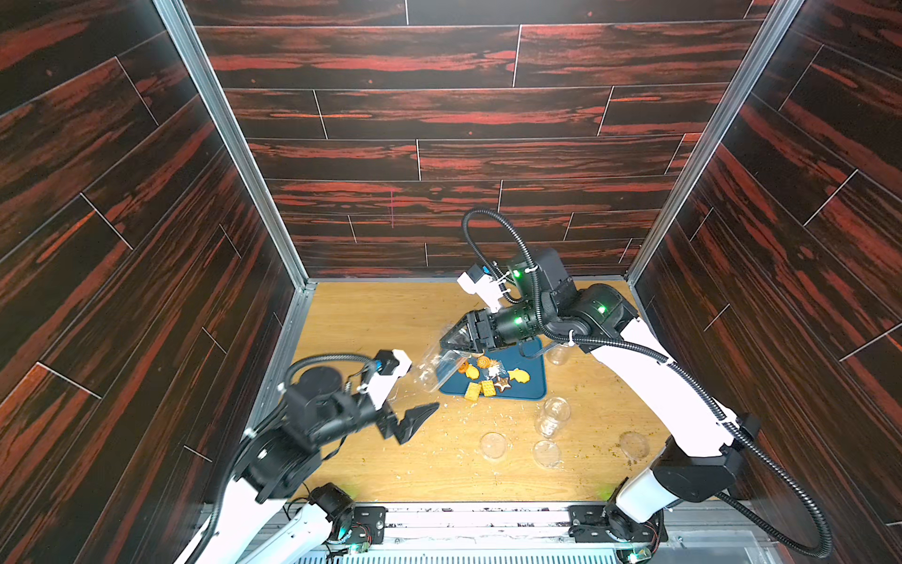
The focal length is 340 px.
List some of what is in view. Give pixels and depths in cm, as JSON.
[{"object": "clear round jar lid", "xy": [638, 449], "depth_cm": 85.6}]
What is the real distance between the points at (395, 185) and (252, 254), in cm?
44.8
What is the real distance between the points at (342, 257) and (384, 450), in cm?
65.5
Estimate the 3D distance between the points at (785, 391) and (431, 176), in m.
0.927
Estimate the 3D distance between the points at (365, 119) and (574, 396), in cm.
88.7
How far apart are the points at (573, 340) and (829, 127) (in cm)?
64.0
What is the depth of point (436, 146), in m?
0.874
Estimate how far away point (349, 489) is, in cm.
80.8
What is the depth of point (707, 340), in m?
0.894
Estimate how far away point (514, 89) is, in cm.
77.5
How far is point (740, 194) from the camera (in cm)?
78.8
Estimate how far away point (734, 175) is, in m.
0.807
